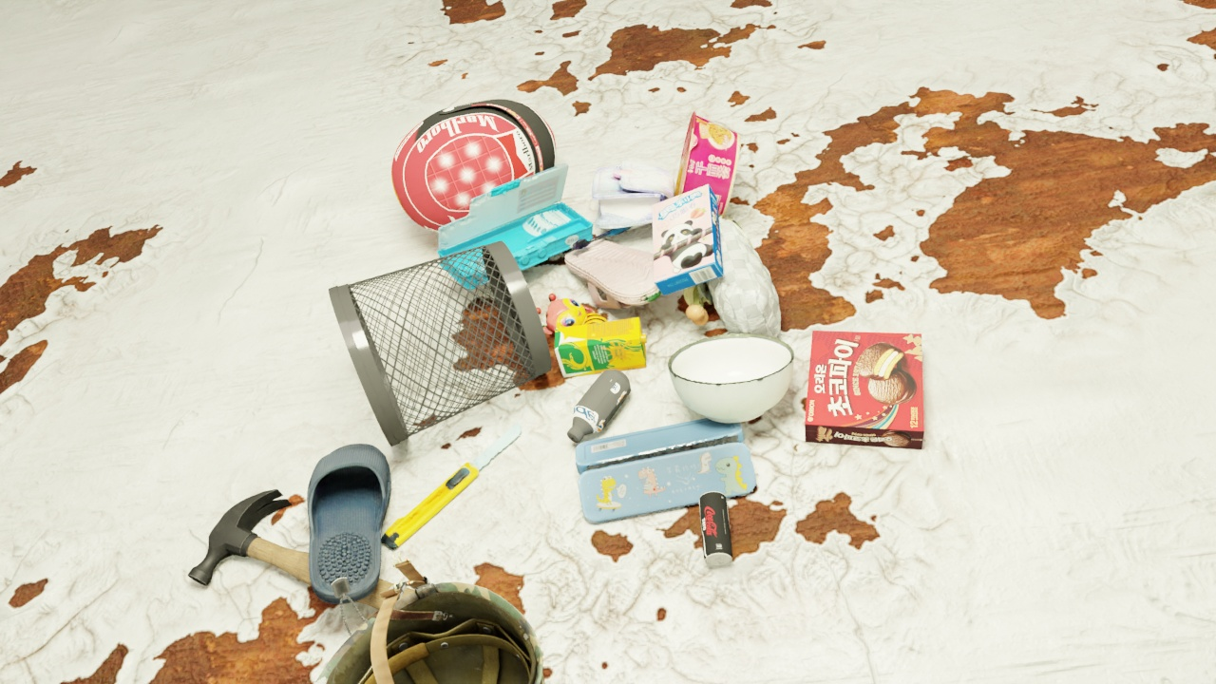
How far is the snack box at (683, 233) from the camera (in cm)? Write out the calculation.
Edges: (689, 190), (689, 287)
Physical size ~ 13.0 cm
Apparent size = 287 - 190 = 97 px
Focal length ~ 870 px
Distance = focal length * physical size / apparent size = 870 * 13.0 / 97 = 116.6 cm
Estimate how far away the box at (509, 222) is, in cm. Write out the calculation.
Edges: (442, 266), (577, 213)
Physical size ~ 21.5 cm
Apparent size = sqrt((577 - 442)**2 + (266 - 213)**2) = 145 px
Distance = focal length * physical size / apparent size = 870 * 21.5 / 145 = 129.0 cm
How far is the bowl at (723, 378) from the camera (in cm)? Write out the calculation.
Edges: (668, 367), (793, 367)
Physical size ~ 15.3 cm
Apparent size = 793 - 668 = 125 px
Distance = focal length * physical size / apparent size = 870 * 15.3 / 125 = 106.5 cm
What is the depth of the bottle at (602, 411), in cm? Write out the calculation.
Edges: (624, 374), (571, 441)
Physical size ~ 11.0 cm
Apparent size = sqrt((624 - 571)**2 + (441 - 374)**2) = 85 px
Distance = focal length * physical size / apparent size = 870 * 11.0 / 85 = 112.6 cm
